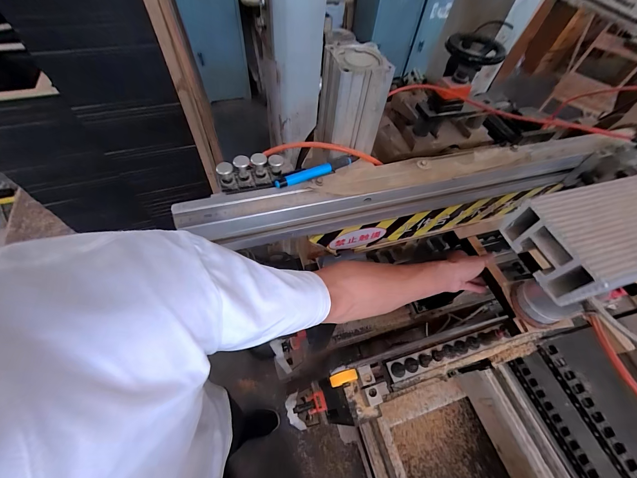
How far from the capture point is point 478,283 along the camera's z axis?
22.70 inches

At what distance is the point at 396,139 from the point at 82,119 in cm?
73.5

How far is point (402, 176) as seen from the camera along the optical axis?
38.8cm

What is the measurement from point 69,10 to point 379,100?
18.51 inches

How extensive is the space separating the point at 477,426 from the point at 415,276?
4.709 ft

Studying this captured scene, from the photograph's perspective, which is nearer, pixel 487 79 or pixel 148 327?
pixel 148 327

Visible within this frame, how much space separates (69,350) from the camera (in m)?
0.16

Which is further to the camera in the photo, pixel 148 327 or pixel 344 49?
pixel 344 49

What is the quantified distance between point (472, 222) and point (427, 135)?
30.0 cm

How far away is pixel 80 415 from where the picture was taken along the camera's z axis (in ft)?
0.49

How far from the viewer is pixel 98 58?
1.488 ft

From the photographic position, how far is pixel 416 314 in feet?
3.37

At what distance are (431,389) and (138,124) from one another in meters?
1.56

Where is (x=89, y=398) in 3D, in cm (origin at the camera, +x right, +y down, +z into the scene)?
(-13.1, 9.1, 15.6)

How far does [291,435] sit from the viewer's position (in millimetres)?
1293

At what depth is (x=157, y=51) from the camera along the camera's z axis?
1.609ft

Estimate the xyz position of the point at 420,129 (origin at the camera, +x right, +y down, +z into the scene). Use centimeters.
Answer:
(27.1, -29.0, 72.5)

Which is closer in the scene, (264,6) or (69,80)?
(69,80)

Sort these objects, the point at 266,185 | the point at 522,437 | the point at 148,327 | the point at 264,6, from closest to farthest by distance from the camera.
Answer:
1. the point at 148,327
2. the point at 266,185
3. the point at 264,6
4. the point at 522,437

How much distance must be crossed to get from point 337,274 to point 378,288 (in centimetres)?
7.2

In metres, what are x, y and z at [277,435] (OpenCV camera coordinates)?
(-0.195, 0.936, 1.304)

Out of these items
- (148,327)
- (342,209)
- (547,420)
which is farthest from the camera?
(547,420)

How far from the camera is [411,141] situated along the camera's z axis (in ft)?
2.52
